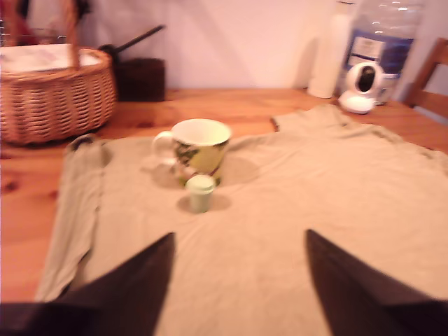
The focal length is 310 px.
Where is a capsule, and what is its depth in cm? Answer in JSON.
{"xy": [200, 193], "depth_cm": 39.4}
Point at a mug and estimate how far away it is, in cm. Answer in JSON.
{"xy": [199, 150], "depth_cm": 41.6}
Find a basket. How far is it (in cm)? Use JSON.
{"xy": [52, 87], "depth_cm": 47.9}
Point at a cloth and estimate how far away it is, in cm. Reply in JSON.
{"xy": [280, 231], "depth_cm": 40.1}
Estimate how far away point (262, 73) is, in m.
0.870
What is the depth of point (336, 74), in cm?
84.0
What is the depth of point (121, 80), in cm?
68.9
